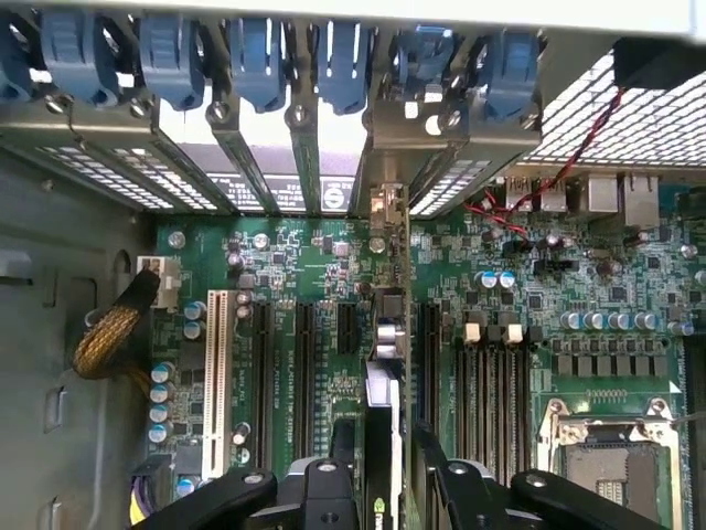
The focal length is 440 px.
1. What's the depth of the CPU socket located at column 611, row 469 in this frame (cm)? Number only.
21.9
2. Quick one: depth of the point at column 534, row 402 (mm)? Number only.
220
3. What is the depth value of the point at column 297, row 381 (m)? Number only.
0.214
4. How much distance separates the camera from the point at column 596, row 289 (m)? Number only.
0.228
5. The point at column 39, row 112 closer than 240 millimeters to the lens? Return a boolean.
true
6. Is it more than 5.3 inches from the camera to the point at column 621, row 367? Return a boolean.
true
